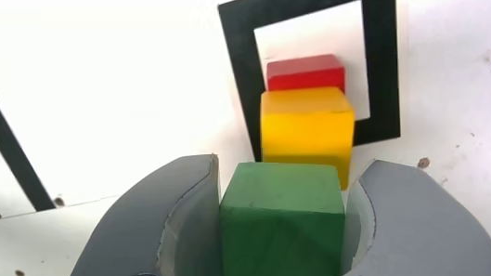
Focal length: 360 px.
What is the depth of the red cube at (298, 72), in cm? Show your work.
Actual size ≈ 4.1 cm
Endpoints: (266, 72), (344, 72)
Size in pixels = 344 − 266 = 78 px
Depth = focal length × actual size / size in pixels = 360 × 4.1 / 78 = 18.9 cm
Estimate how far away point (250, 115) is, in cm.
24.3
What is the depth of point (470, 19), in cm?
20.2
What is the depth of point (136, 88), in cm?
24.2
